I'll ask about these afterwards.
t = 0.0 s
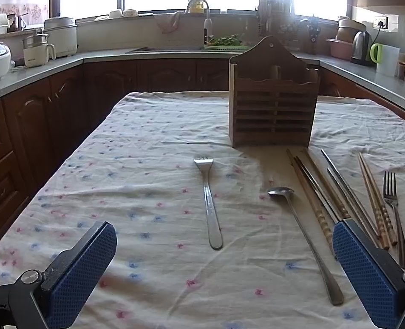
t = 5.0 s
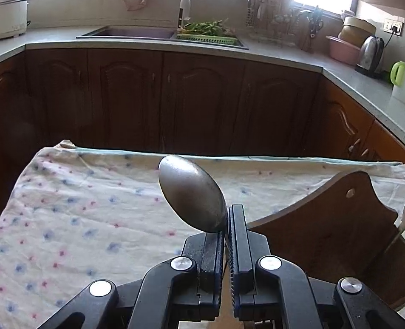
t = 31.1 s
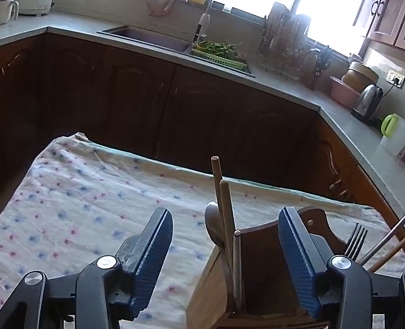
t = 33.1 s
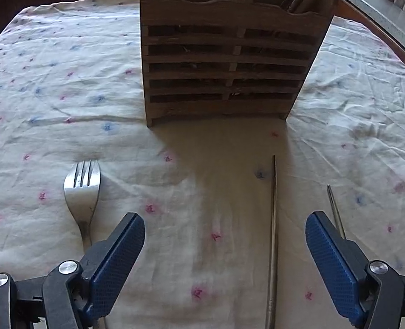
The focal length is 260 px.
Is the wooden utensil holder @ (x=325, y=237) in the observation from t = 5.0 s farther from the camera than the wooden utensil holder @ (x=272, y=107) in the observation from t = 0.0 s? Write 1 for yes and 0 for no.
0

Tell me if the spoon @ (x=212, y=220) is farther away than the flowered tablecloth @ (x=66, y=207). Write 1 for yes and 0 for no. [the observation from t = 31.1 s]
0

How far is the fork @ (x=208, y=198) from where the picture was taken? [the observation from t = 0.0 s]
approximately 31.4 cm

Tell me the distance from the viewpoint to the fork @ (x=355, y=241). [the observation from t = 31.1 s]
approximately 22.9 cm

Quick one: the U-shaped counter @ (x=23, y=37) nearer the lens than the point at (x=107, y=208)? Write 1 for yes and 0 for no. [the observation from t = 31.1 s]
0

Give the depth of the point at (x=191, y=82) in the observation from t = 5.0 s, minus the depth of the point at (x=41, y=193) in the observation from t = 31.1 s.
75.4 cm

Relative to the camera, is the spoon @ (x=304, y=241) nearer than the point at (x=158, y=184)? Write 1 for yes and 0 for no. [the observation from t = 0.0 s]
1

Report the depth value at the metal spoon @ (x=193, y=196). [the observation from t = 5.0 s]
approximately 9.4 cm

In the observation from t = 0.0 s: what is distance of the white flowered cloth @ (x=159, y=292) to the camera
approximately 20.1 cm

